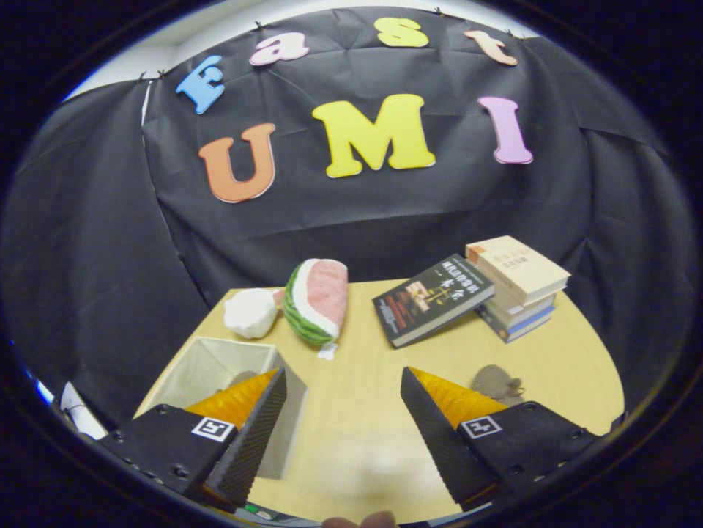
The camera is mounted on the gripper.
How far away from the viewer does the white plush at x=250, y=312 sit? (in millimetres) 531 mm
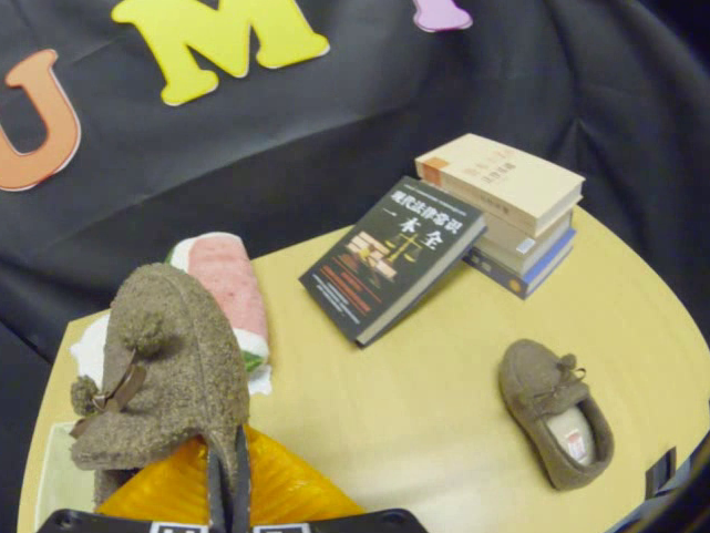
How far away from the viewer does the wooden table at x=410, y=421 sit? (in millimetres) 397 mm
